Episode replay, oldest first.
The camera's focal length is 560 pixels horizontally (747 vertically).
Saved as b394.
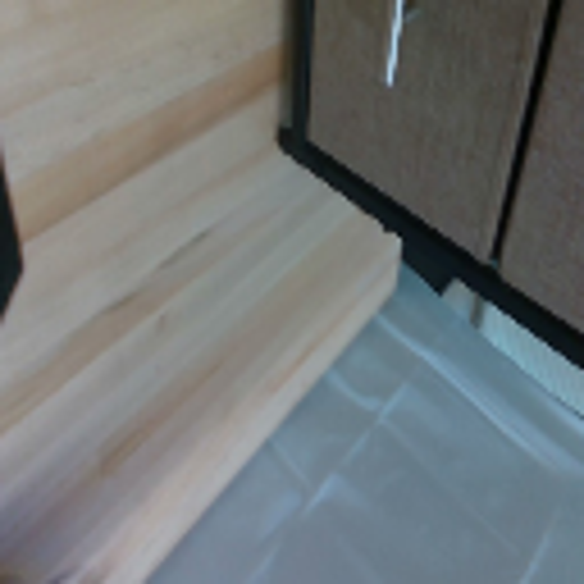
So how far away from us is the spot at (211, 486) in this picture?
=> approximately 72cm
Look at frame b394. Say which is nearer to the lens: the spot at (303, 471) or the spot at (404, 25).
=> the spot at (404, 25)
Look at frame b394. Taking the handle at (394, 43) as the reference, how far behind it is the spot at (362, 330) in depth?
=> approximately 48cm
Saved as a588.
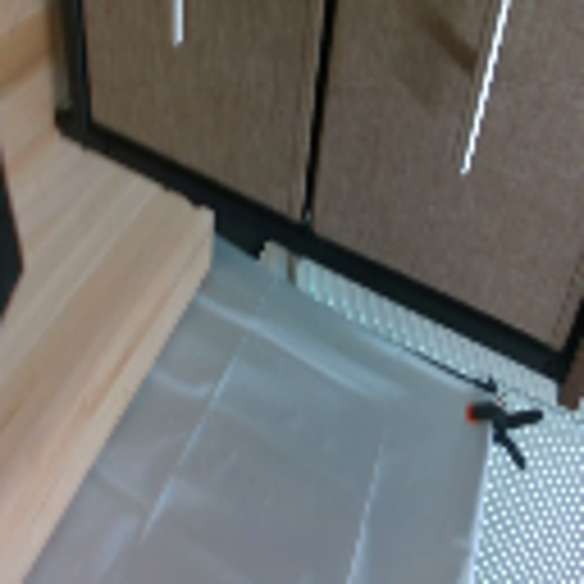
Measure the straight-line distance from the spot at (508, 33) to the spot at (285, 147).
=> approximately 16cm
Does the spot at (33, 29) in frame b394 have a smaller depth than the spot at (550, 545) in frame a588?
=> yes
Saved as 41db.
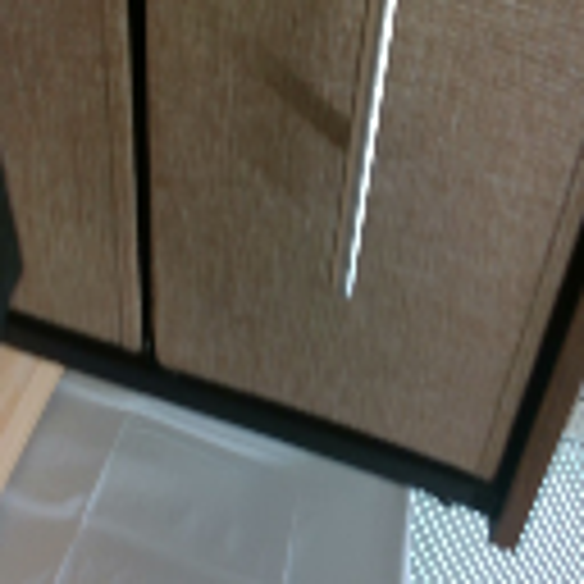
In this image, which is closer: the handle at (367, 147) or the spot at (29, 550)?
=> the handle at (367, 147)
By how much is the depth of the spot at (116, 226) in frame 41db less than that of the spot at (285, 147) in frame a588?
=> 14cm
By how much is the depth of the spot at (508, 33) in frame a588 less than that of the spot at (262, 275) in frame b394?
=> 34cm
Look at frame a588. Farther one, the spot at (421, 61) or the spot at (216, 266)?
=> the spot at (216, 266)
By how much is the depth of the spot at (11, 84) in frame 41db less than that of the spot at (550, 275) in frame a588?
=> 11cm
